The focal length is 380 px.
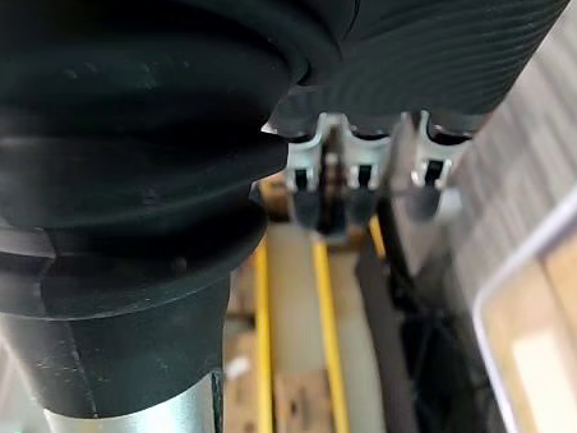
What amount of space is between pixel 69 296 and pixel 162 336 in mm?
16

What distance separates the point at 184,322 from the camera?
0.066m

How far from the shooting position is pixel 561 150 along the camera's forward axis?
3.271 ft

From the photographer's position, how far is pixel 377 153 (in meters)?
0.146

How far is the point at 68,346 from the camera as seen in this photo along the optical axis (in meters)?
0.061

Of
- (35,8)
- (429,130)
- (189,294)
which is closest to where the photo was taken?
(35,8)

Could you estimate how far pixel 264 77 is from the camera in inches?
2.36

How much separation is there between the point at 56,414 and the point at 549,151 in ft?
4.076

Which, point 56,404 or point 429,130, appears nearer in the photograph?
point 56,404

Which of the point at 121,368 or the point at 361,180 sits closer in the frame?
the point at 121,368

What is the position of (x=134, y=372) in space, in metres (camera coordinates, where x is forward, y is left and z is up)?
(0.065, 0.026, -0.027)

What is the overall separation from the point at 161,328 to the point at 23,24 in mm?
44

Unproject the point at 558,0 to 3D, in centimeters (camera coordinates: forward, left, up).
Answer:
(6.7, -4.6, 3.6)

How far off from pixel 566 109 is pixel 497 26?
44.93 inches

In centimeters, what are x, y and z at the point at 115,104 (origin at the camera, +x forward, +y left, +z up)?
(4.9, 2.0, 1.3)

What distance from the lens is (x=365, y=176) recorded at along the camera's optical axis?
0.152 meters

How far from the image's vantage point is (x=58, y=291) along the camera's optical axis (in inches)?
2.14

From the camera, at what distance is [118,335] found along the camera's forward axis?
0.202 ft

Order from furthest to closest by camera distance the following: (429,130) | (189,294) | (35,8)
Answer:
(429,130), (189,294), (35,8)

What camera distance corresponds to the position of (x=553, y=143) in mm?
1025

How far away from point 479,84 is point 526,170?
1.254 m
